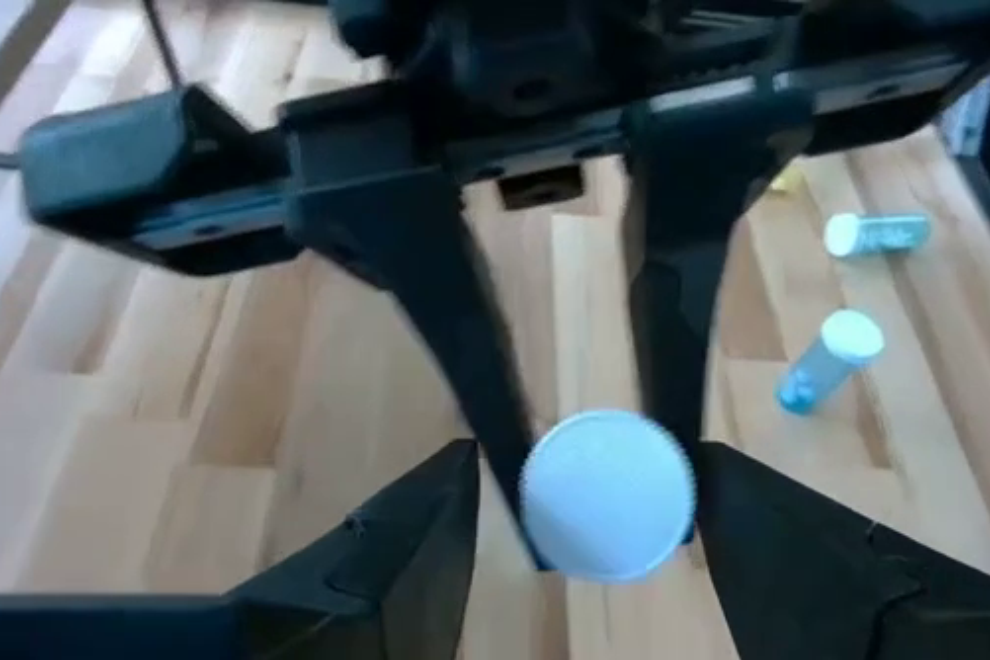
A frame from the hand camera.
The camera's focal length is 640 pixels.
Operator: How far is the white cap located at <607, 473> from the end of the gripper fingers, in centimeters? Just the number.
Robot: 0.9
